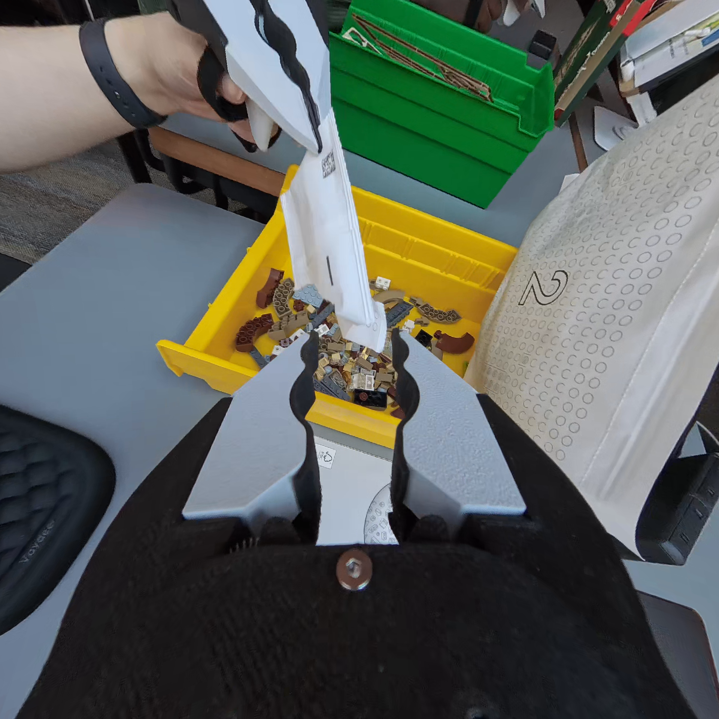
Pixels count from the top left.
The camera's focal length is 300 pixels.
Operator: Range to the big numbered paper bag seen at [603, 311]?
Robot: 17 cm
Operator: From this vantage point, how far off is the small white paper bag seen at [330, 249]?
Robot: 17 cm
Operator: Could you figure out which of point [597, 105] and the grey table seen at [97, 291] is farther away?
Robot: point [597, 105]
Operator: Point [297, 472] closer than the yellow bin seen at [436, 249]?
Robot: yep
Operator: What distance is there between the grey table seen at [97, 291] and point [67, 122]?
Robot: 14 cm
